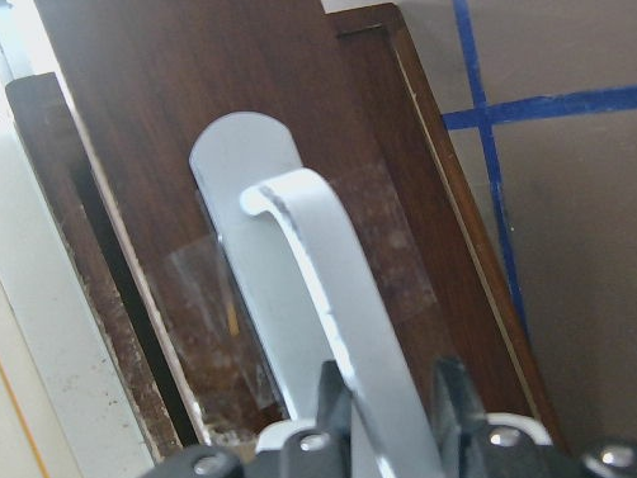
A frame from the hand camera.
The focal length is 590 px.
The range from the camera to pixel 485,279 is 12.7in.
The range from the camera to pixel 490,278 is 12.8in.
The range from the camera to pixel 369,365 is 5.2in.
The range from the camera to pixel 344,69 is 7.4in.
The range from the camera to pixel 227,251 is 6.4in.
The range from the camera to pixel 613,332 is 11.0in.
